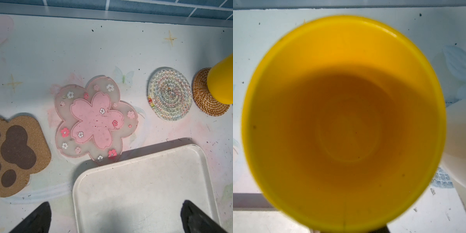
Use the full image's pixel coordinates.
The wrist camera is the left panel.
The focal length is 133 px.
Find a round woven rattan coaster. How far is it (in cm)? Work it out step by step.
Location: (204, 96)
Edges: (196, 73), (218, 116)
Apparent size = √((218 − 196)² + (116 − 73)²) = 48 px
Actual size ≈ 10.5 cm
Distance from the camera = focal length × actual size ÷ apparent size = 133 × 10.5 ÷ 48 = 29.1 cm
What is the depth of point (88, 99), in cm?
24.4
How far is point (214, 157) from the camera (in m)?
0.301
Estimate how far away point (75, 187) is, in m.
0.225
